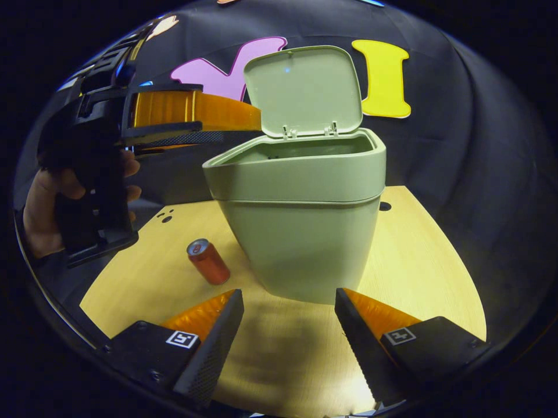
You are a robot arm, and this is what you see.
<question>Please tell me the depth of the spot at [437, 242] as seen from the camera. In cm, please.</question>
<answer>About 34 cm</answer>
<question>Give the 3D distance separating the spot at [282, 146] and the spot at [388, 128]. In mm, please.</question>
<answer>About 356 mm</answer>
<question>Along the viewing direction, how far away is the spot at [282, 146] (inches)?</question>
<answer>About 13 in</answer>
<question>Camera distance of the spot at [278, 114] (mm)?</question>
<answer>About 299 mm</answer>
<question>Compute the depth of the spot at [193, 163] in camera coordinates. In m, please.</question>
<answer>About 0.61 m</answer>
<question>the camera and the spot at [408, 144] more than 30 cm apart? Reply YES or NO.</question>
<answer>YES</answer>
